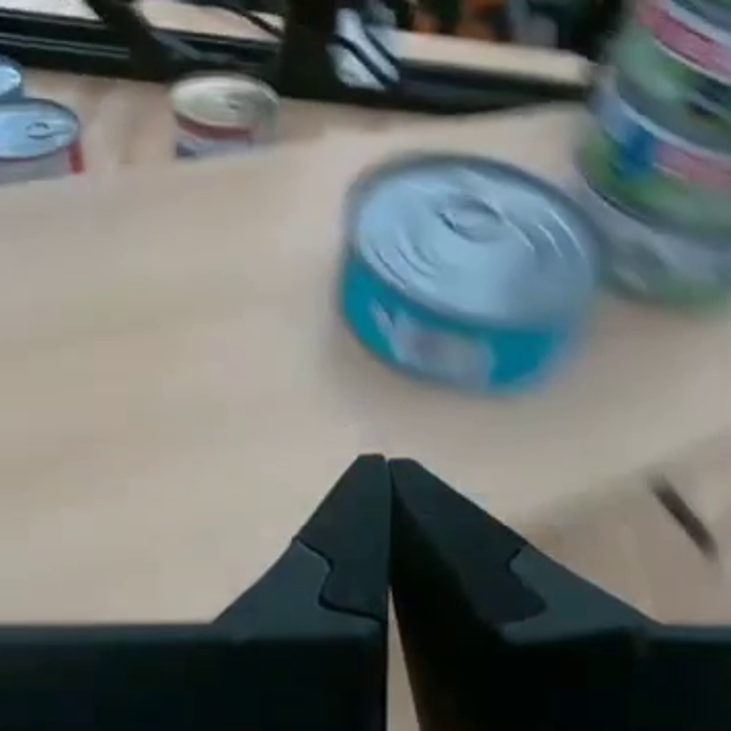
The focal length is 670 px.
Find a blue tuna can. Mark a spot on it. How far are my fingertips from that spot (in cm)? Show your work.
Where the fingertips would meet: at (393, 484), depth ≈ 10.9 cm
Blue tuna can: at (469, 265), depth ≈ 20.0 cm
Ahead = object depth − fingertip depth = 20.0 − 10.9 = 9.1 cm
Right of the fingertips ≈ 3.2 cm
Down from the fingertips ≈ -5.0 cm
Straight-line distance = √(ahead² + right² + down²) = √(9.1² + 3.2² + (-5.0)²) = 10.9 cm
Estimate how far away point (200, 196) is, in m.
0.26
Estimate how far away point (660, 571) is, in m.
0.34
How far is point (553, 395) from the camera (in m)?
0.21
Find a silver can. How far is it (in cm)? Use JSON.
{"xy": [21, 144], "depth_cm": 47.5}
